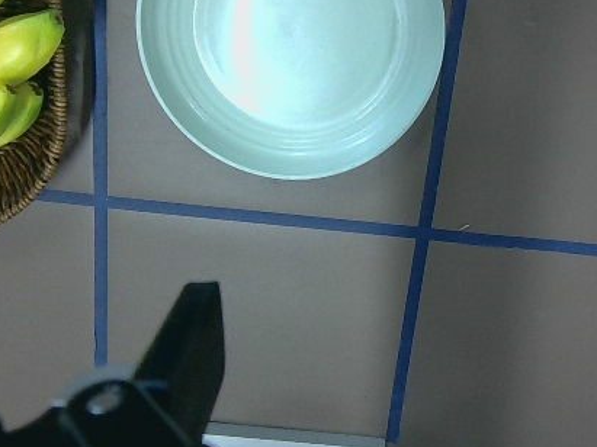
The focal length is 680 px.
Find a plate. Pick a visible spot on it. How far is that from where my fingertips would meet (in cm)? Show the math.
Where the fingertips would meet: pixel (424, 294), depth ≈ 15.9 cm
Plate: pixel (292, 13), depth ≈ 44.9 cm
Ahead = object depth - fingertip depth = 44.9 - 15.9 = 29.0 cm
Right of the fingertips ≈ -6.6 cm
Down from the fingertips ≈ -11.5 cm
Total distance = √(ahead² + right² + down²) = √(29.0² + (-6.6)² + (-11.5)²) = 31.9 cm
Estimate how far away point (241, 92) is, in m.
0.46
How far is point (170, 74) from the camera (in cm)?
44.7
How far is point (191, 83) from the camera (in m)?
0.45
